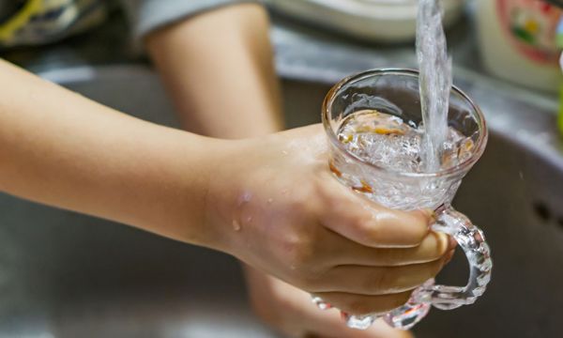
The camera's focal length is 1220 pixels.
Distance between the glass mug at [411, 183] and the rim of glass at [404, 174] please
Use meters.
0.010 meters
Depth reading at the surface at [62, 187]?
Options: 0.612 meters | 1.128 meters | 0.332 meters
0.612 meters
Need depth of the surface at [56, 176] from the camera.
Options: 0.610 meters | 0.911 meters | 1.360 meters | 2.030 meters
0.610 meters
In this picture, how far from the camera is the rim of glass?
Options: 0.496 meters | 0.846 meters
0.496 meters
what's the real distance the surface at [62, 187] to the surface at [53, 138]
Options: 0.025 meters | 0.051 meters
0.025 meters
